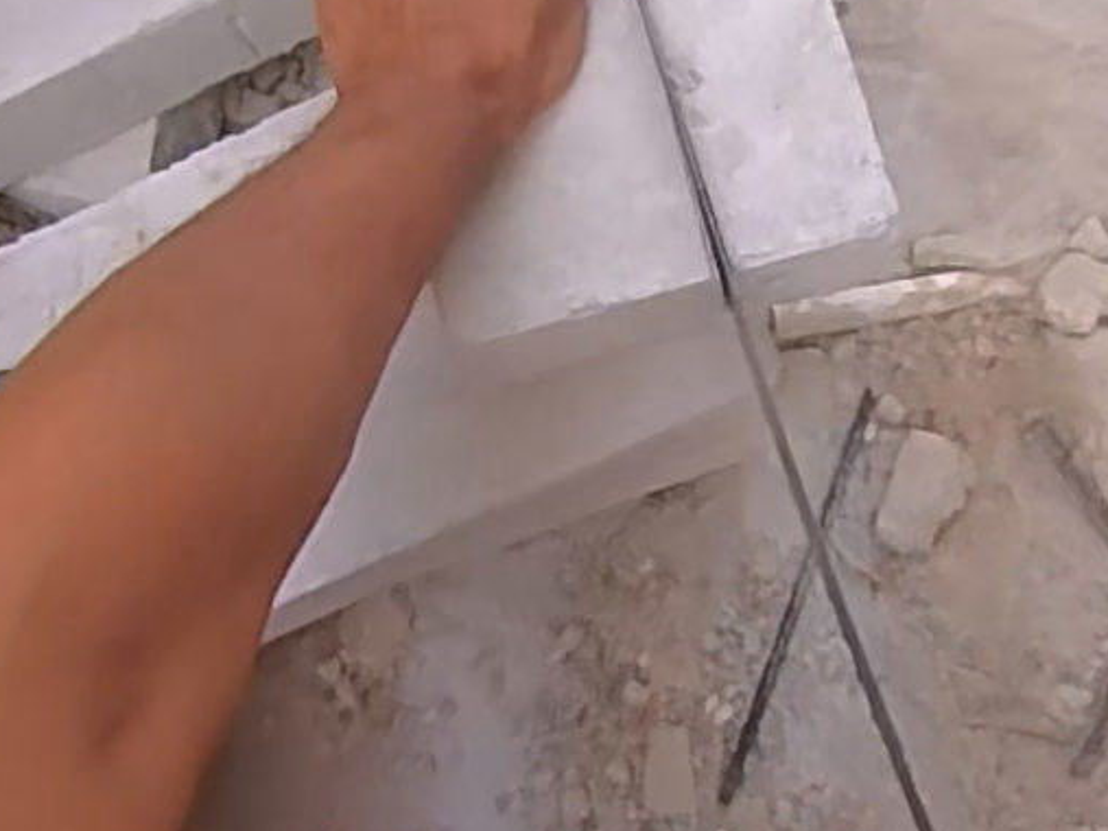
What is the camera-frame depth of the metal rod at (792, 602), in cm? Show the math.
Edges: (876, 392), (721, 807)
Real size across the line of sight: about 21.1 cm
Size in pixels = sqrt((876 - 721)^2 + (807 - 392)^2) = 443 px
Focal length: about 1380 px
Depth = focal length * real size / size in pixels = 1380 * 21.1 / 443 = 65.7 cm
